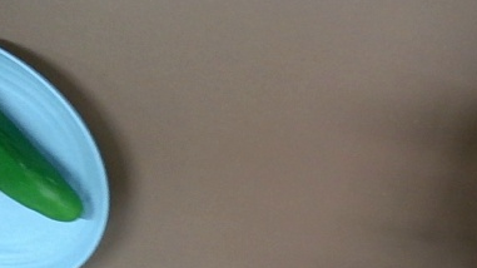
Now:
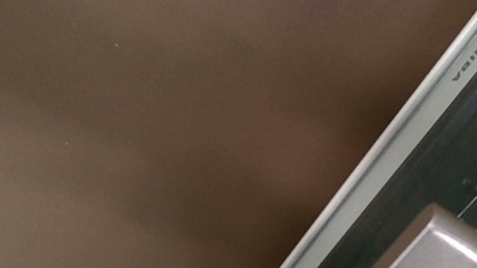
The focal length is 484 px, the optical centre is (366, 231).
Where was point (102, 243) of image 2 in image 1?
[404, 260]
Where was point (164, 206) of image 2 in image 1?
[445, 221]
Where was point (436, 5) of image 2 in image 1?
out of view
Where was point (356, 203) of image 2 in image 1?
out of view
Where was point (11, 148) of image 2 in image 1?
[351, 206]
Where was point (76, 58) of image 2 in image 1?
[392, 136]
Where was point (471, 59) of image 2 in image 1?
out of view
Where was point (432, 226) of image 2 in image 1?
out of view
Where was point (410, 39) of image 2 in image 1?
out of view
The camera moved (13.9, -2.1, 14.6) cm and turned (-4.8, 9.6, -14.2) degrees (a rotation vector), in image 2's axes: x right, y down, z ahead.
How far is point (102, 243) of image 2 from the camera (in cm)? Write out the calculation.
Same point in image 1: (404, 260)
Lens distortion: small
Without the rotation = (404, 260) rotated by (4.8, -9.6, 14.2) degrees = (320, 218)
Parallax in x = 320 - 102 = 218 px
Pixels from centre = 320 - 366 = -46 px
Depth = (focal length * move right - pixels from centre * move ahead) / parallax = (484 * 13.9 - (-46) * 14.6) / 218 = (6727.6 - (-671.6)) / 218 = 7399.2 / 218 = 33.9 cm
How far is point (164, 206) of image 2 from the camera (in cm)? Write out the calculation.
Same point in image 1: (445, 221)
Lens distortion: small
Without the rotation = (445, 221) rotated by (4.8, -9.6, 14.2) degrees = (369, 191)
Parallax in x = 369 - 164 = 205 px
Pixels from centre = 369 - 366 = 3 px
Depth = (focal length * move right - pixels from centre * move ahead) / parallax = (484 * 13.9 - 3 * 14.6) / 205 = (6727.6 - 43.8) / 205 = 6683.8 / 205 = 32.6 cm
